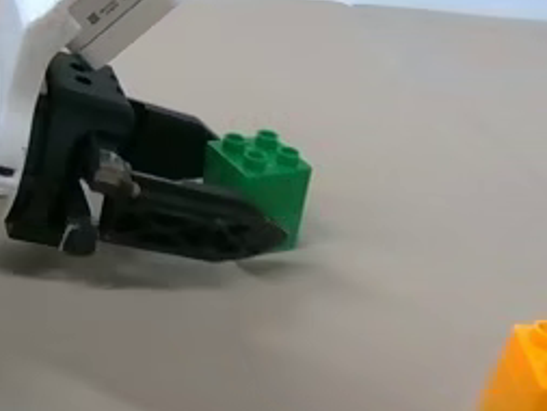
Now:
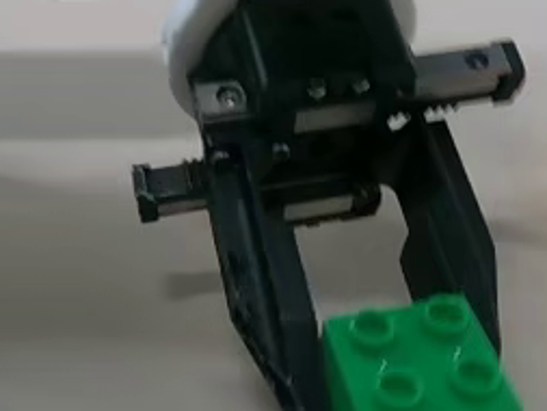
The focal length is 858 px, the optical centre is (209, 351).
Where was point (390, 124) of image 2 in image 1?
moved
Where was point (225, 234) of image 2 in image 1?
moved
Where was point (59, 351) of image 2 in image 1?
out of view
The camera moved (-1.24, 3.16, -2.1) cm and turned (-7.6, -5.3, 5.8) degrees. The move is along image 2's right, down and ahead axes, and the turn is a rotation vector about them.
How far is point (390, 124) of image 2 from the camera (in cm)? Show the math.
In image 1: it moved, so can't triangulate
Depth by eye ≈ 21.8 cm
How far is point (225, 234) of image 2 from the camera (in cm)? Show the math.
In image 1: it moved, so can't triangulate
Depth by eye ≈ 20.1 cm
